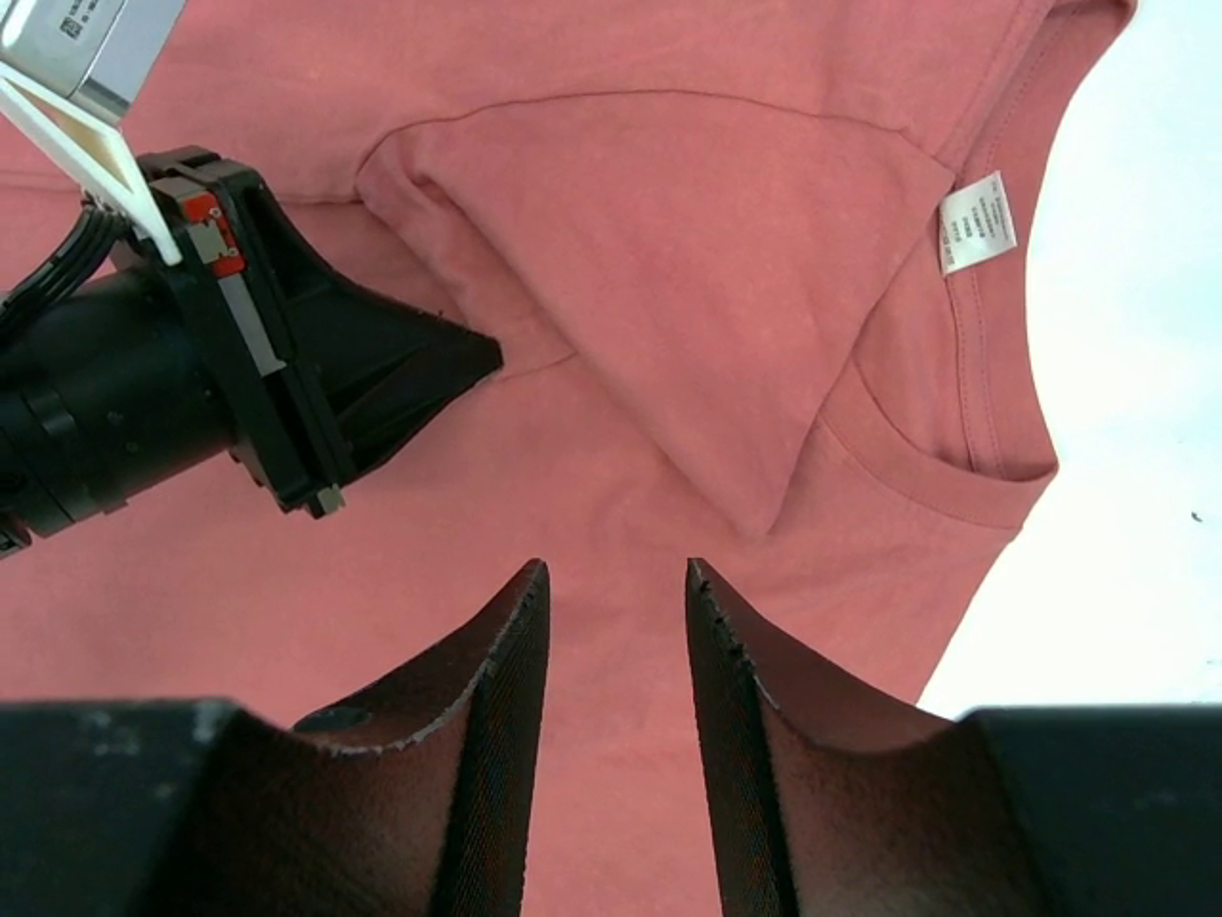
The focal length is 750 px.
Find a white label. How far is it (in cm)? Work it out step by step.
Pixel: (978, 224)
Edges: (960, 191), (985, 260)
Apparent size = √((985 − 960)² + (260 − 191)²) = 73 px
Real size ≈ 2.5 cm
Depth = focal length × real size / apparent size = 750 × 2.5 / 73 = 25.7 cm
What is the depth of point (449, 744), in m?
0.066
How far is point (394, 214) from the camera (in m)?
0.290
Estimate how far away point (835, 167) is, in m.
0.264
